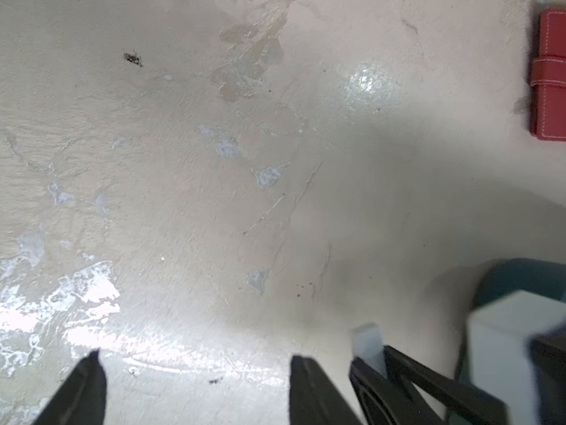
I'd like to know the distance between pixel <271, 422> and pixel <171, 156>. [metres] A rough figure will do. Close to 0.19 metres.
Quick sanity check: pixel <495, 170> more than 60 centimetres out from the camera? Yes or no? No
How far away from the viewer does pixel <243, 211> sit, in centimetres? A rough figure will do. 27 centimetres from the camera.
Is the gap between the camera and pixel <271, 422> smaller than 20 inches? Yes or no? Yes
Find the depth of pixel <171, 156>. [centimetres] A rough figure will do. Looks like 25 centimetres.
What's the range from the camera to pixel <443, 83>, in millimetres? It's roughly 338 millimetres from the lens.
